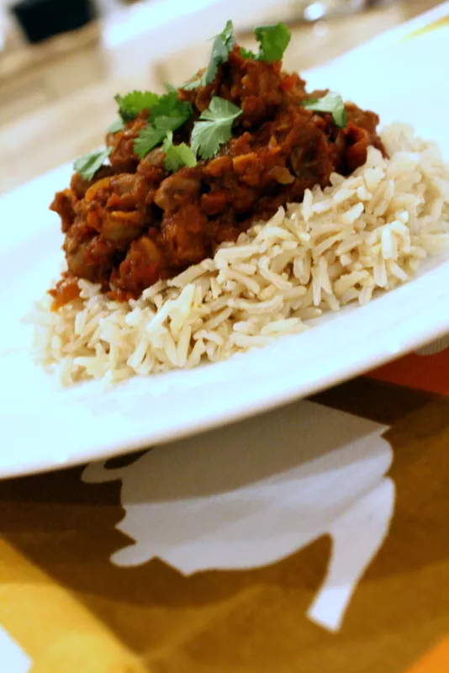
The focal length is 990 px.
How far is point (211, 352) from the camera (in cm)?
30.7
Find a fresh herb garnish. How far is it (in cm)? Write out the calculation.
Location: (215, 57)
Edge pixels: (190, 90), (233, 25)
Size in the image = sqrt((233 - 190)^2 + (90 - 25)^2) = 78 px
Actual size: about 2.6 cm
Distance from the camera = focal length * actual size / size in the image = 990 * 2.6 / 78 = 33.0 cm
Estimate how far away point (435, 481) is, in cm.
25.5
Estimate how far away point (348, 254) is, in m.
0.320
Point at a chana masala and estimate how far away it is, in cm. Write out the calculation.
Location: (202, 166)
Edge pixels: (50, 292), (333, 92)
Size in the image = sqrt((333 - 50)^2 + (292 - 92)^2) = 347 px
Actual size: about 11.5 cm
Distance from the camera = focal length * actual size / size in the image = 990 * 11.5 / 347 = 32.8 cm
